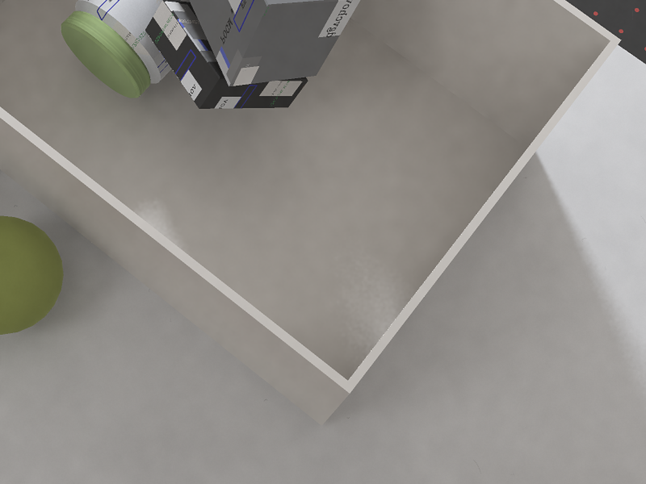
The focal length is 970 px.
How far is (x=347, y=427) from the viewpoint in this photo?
65.2 cm

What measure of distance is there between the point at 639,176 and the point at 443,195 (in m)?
0.151

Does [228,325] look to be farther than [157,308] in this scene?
No

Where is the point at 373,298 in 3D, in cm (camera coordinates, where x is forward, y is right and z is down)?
(67.6, 3.5, 3.9)

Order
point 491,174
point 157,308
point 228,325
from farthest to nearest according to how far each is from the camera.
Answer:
point 491,174 > point 157,308 > point 228,325

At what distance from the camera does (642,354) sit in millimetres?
684

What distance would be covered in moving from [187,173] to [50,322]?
14.1cm

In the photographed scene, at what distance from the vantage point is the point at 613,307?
0.692m

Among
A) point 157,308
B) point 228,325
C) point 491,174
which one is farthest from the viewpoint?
point 491,174

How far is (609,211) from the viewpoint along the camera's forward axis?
0.712m

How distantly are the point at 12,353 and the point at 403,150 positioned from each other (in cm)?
30.8

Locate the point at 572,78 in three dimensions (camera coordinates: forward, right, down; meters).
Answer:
(0.611, 0.158, -0.103)

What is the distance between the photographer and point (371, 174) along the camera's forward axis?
2.301ft

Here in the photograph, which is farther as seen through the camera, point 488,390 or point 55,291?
point 488,390

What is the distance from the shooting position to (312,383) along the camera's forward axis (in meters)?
0.538

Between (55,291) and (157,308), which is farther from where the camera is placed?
(157,308)

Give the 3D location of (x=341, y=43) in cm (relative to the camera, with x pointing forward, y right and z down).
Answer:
(72.9, 1.4, -15.0)

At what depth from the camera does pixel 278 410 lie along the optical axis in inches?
25.64

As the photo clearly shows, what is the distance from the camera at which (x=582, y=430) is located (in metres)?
0.665

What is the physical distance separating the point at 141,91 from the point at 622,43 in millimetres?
1245

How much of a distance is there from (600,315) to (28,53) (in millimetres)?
454

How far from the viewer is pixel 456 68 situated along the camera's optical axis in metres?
0.693

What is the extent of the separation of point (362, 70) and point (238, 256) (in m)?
0.172
